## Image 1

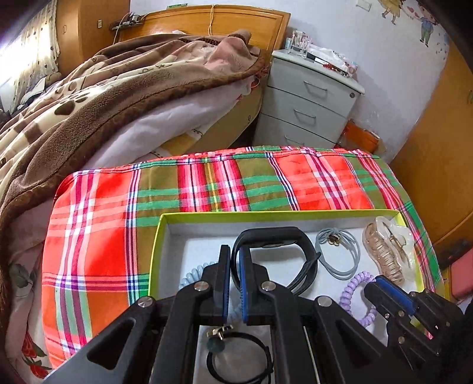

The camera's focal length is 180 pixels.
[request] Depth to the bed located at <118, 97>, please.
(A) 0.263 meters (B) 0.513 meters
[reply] A
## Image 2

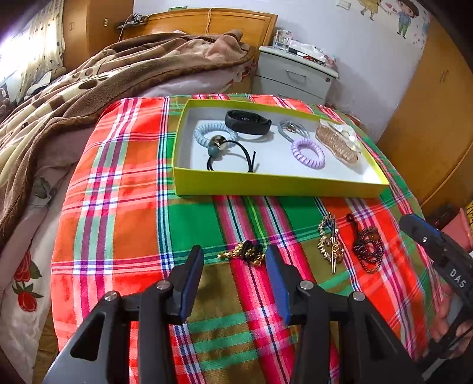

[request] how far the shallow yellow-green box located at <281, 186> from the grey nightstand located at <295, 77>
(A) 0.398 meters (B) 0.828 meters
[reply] B
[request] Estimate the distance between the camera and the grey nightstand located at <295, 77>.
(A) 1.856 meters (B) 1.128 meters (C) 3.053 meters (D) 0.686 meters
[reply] D
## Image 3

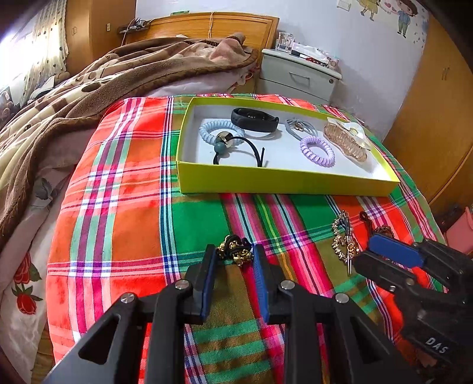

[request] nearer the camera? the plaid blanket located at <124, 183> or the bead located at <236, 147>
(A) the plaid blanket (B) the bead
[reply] A
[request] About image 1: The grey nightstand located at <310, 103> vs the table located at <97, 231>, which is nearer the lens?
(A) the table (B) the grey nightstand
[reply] A
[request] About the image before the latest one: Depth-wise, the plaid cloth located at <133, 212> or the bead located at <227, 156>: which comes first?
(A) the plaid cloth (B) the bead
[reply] A
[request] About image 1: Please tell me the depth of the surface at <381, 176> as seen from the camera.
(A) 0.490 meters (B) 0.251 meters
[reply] B
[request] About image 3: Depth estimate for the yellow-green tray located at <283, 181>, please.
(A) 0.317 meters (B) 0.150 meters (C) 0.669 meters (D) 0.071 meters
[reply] B
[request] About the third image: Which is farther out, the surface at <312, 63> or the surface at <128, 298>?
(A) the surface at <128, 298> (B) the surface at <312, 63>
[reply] B
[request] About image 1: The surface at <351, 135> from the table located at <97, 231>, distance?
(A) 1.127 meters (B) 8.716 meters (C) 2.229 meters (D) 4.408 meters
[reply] A
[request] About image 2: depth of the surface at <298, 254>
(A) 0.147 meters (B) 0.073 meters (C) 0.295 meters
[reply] A
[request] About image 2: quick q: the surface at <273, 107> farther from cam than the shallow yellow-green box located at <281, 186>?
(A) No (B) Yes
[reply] B
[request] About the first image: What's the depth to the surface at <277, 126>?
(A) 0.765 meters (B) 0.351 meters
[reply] A
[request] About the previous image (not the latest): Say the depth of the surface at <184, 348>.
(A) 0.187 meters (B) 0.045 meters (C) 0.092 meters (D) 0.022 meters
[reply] C
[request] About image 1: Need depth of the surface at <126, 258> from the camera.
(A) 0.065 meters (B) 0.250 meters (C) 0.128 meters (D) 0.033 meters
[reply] C
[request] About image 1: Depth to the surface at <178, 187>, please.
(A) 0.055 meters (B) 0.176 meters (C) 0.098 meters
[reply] B
